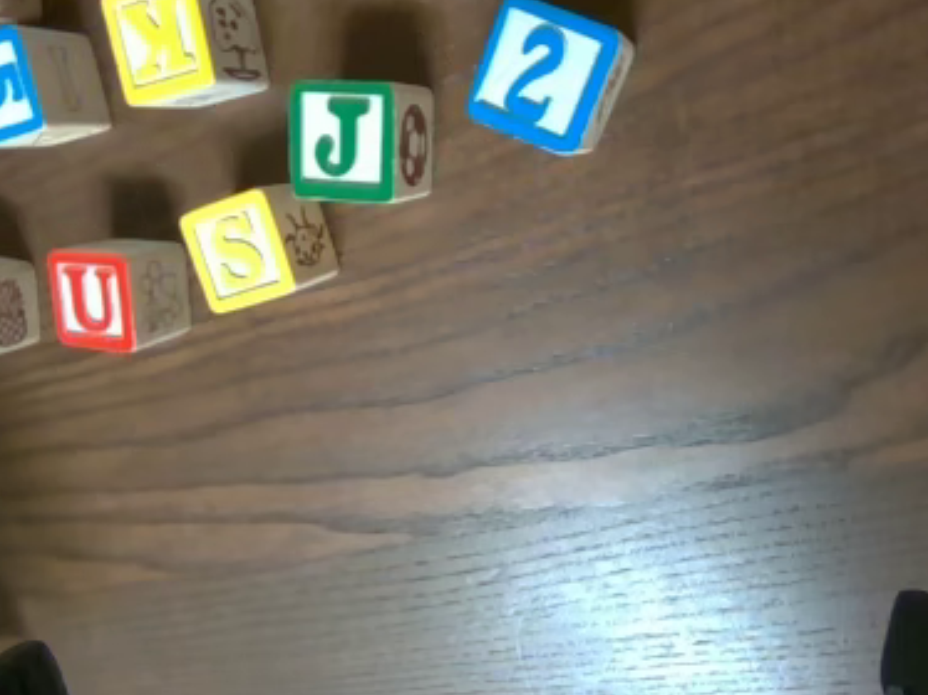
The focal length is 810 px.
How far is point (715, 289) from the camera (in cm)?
21.9
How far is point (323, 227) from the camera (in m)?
0.24
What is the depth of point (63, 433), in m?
0.31
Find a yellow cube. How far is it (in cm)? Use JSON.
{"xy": [182, 16], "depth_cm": 21.2}
